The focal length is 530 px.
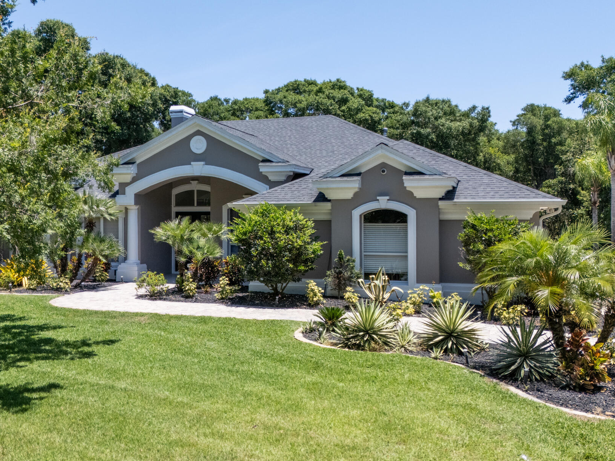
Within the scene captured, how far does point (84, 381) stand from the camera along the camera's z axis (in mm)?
7842

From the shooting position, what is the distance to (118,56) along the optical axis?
126 feet

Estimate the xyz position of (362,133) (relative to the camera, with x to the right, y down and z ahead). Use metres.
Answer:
(2.38, -4.27, 23.40)

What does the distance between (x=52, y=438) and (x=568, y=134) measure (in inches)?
1905

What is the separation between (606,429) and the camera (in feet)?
21.1

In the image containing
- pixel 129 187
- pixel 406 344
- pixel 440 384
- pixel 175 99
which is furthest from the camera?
pixel 175 99

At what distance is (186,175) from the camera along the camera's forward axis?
1893cm

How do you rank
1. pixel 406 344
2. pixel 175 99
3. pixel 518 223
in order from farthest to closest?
pixel 175 99 > pixel 518 223 > pixel 406 344

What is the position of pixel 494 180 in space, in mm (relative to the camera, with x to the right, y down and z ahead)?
(5559, -1502, 16221)

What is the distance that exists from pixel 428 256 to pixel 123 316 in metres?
8.31

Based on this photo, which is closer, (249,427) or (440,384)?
(249,427)

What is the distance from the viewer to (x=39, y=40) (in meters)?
11.4

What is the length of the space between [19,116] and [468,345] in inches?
370

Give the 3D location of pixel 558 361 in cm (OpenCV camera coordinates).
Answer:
(374, 195, 828)

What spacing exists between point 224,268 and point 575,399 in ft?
36.4

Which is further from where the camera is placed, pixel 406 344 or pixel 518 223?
pixel 518 223

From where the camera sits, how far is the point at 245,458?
5404 mm

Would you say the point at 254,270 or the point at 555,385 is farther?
the point at 254,270

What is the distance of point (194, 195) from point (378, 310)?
1287 cm

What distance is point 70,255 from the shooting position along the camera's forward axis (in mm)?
20307

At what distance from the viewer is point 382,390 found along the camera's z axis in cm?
764

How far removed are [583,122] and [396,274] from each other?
30.6 metres

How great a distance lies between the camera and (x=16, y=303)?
14.7 m
